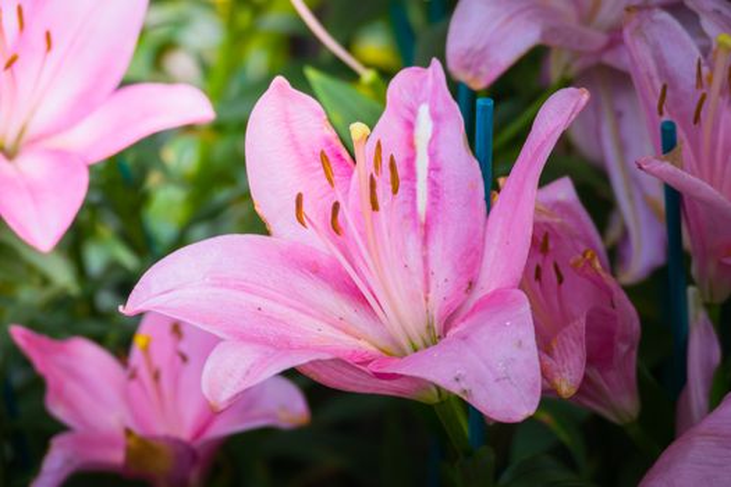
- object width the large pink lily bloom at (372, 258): 152 mm.
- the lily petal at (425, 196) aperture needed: 49 mm.
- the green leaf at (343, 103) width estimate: 18 mm.
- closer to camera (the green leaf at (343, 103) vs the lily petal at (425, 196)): The lily petal.
